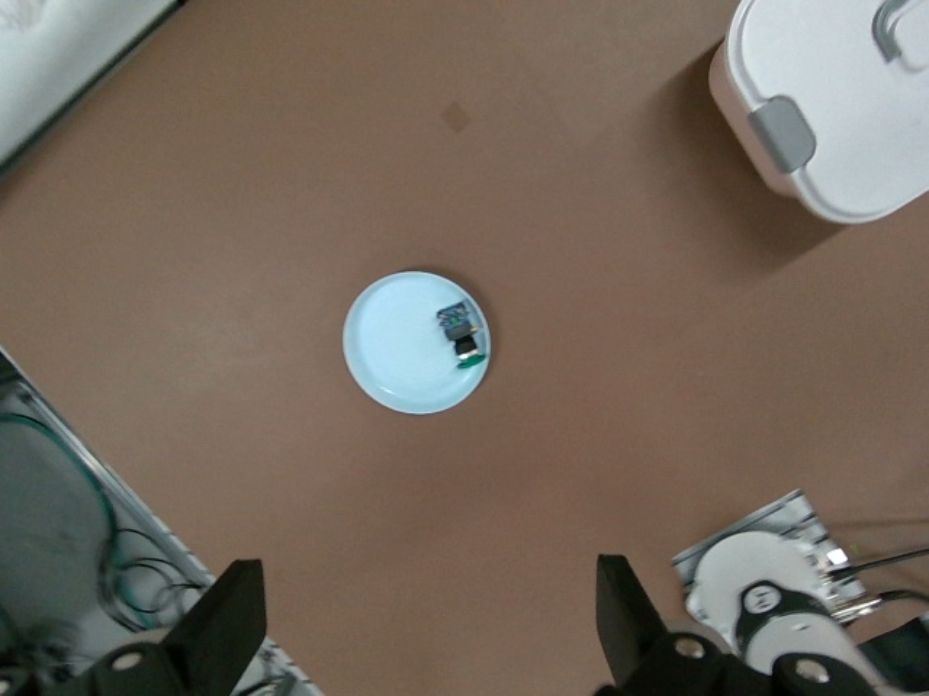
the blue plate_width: 0.186 metres
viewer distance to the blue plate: 0.727 metres
